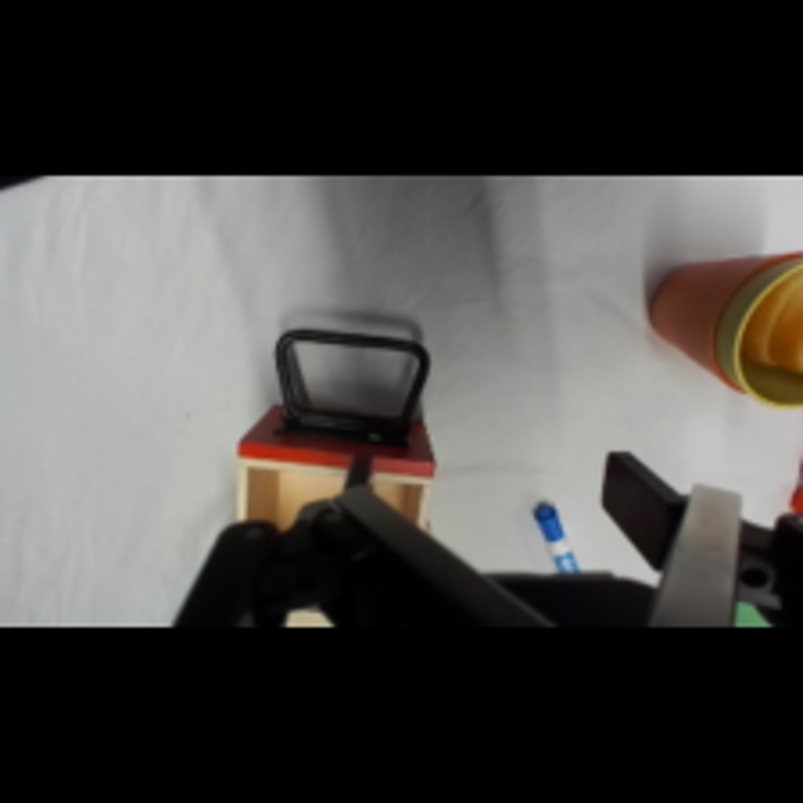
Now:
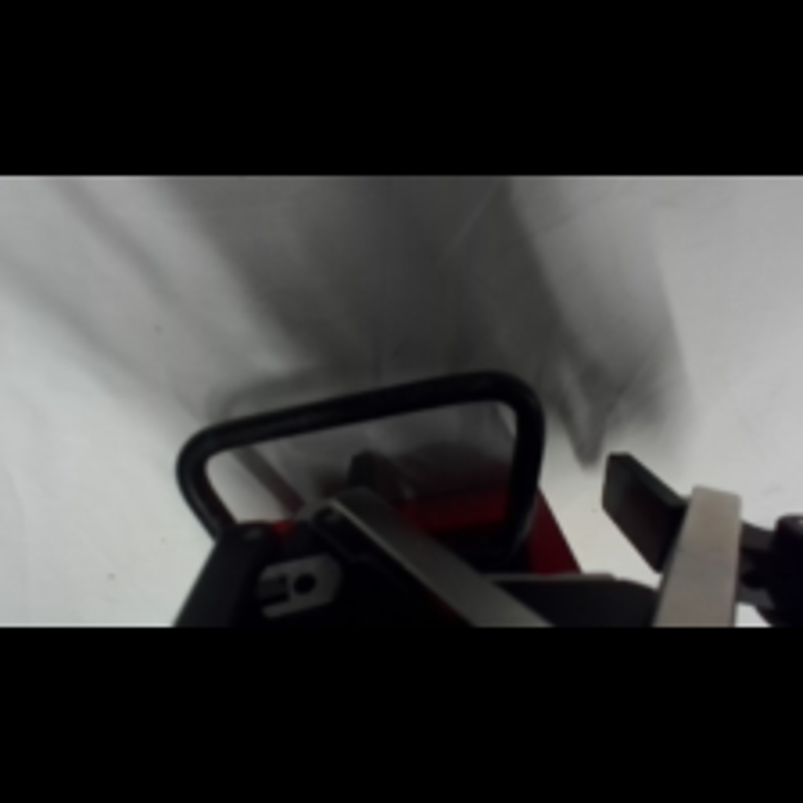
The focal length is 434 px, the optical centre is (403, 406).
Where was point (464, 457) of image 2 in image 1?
[388, 398]
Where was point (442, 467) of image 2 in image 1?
[377, 401]
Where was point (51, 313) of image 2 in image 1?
[241, 274]
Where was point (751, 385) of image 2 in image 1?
[522, 403]
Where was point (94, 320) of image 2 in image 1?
[256, 282]
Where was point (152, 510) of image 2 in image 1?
[230, 379]
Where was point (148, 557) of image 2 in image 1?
[212, 406]
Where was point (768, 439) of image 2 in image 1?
[530, 436]
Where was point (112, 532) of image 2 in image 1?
[204, 385]
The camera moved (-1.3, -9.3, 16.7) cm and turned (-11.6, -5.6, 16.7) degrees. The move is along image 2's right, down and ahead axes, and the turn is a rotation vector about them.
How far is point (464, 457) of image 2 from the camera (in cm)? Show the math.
In image 1: (388, 398)
Lens distortion: small
Without the rotation = (388, 398) rotated by (11.6, 5.6, -16.7) degrees = (415, 308)
Disparity in y = 308 - 457 = -149 px
Pixels from centre = 308 - 406 = -98 px
Depth = (focal length · move down - pixels from centre · move ahead) / disparity = (434 · (-9.3) - (-98) · 16.7) / (-149) = (-4036.2 - (-1636.6)) / (-149) = -2399.6 / (-149) = 16.1 cm
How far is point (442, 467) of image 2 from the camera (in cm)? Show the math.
In image 1: (377, 401)
Lens distortion: small
Without the rotation = (377, 401) rotated by (11.6, 5.6, -16.7) degrees = (406, 315)
Disparity in y = 315 - 467 = -152 px
Pixels from centre = 315 - 406 = -91 px
Depth = (focal length · move down - pixels from centre · move ahead) / disparity = (434 · (-9.3) - (-91) · 16.7) / (-152) = (-4036.2 - (-1519.7)) / (-152) = -2516.5 / (-152) = 16.6 cm
